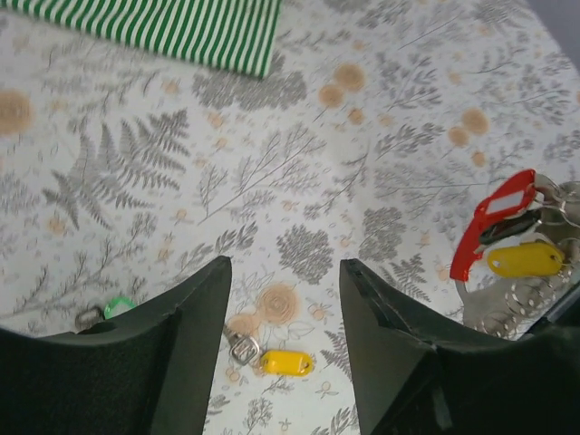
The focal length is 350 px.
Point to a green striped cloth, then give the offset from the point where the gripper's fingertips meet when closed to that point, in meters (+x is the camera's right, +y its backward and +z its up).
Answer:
(164, 27), offset (-0.136, -0.232, 0.231)

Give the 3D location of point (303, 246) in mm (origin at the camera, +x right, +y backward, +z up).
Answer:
(11, -366, -25)

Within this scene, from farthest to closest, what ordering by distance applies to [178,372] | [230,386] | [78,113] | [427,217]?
1. [427,217]
2. [78,113]
3. [230,386]
4. [178,372]

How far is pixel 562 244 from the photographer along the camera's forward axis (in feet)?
0.708

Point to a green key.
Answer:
(119, 307)

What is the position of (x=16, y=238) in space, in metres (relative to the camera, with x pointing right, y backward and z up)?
(-0.240, -0.303, -0.014)

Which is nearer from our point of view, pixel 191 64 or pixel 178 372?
pixel 178 372

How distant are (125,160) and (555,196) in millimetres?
355

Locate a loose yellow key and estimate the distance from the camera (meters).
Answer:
(288, 363), 0.325 meters

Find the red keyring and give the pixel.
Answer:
(493,219)

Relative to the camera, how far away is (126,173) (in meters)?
0.341

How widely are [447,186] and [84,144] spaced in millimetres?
403

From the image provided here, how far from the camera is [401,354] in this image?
0.238ft

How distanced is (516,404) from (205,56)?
1.364 ft

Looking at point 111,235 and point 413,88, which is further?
point 413,88

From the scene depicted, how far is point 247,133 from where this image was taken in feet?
1.257

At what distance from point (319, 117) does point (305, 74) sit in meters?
0.058

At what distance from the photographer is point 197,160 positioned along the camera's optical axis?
1.185 ft

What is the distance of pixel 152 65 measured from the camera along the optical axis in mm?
377

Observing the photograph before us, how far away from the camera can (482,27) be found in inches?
20.64

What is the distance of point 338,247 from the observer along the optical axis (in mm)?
374
